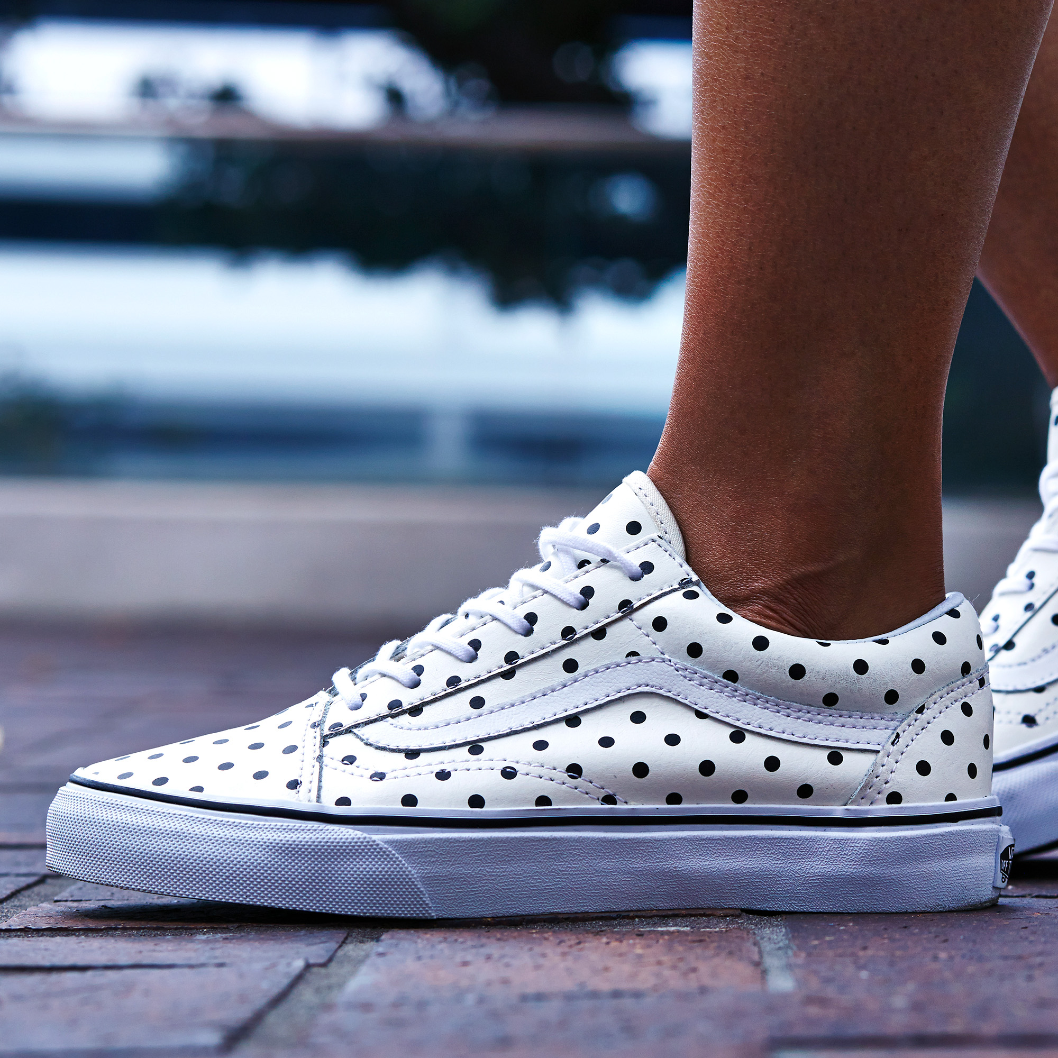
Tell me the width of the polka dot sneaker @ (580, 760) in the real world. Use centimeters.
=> 11.4 centimeters
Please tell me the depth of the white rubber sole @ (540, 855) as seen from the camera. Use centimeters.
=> 64.4 centimeters
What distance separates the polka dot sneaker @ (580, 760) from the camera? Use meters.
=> 0.650 meters
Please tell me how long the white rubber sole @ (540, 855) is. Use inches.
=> 10.9 inches
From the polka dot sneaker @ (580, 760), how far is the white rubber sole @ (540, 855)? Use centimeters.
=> 3.0 centimeters
